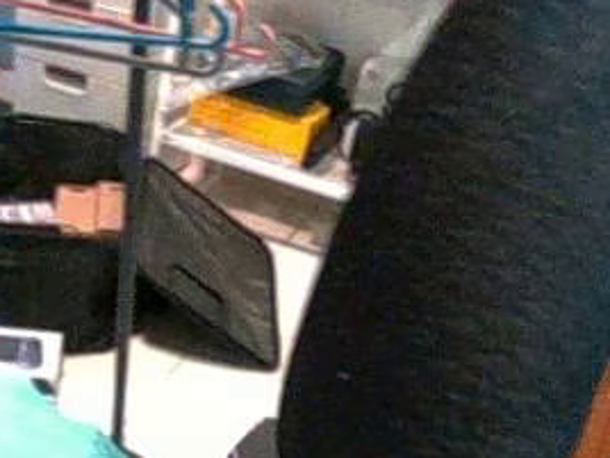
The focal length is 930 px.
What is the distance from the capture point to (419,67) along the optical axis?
2.99 inches

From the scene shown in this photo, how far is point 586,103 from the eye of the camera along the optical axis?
0.232 feet

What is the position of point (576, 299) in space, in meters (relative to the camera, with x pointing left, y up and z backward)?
(-0.019, -0.005, -0.068)

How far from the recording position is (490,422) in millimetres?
65

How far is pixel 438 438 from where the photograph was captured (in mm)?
65

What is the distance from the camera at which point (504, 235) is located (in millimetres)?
68

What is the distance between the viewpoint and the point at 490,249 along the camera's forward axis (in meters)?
0.068

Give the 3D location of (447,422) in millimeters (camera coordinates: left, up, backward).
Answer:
(-10, -14, -65)

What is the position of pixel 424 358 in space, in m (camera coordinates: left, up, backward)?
(-0.008, -0.009, -0.067)

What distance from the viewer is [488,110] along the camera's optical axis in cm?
7.1

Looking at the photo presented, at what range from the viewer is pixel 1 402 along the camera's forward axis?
1103mm

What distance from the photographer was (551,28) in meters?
0.072
